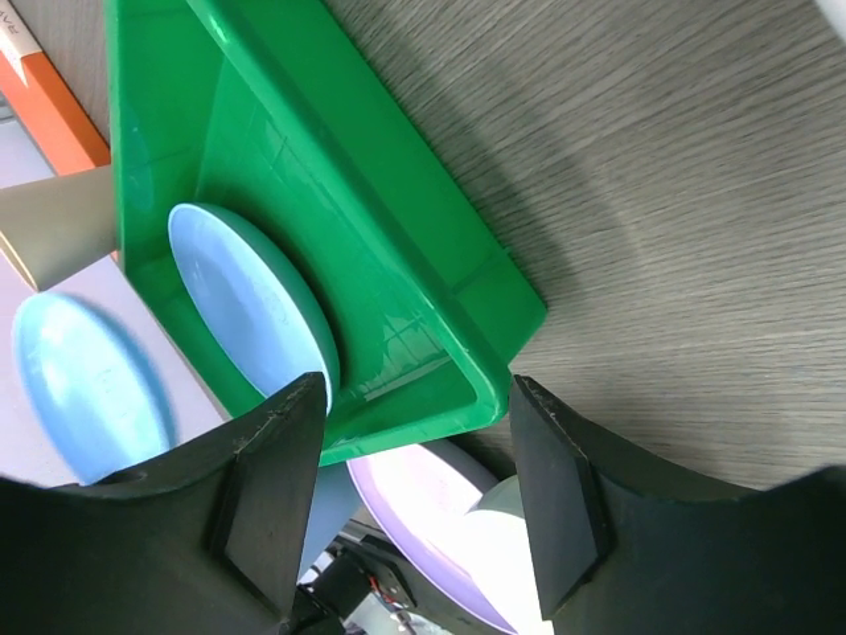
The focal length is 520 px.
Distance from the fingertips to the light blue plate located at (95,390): 39 cm.
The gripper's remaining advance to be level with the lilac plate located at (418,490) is 8 cm.
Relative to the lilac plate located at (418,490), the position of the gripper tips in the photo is higher.
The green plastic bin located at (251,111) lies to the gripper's left.
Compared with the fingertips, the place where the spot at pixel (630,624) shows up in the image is lower.
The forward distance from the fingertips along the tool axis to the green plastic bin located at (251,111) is 21 cm.
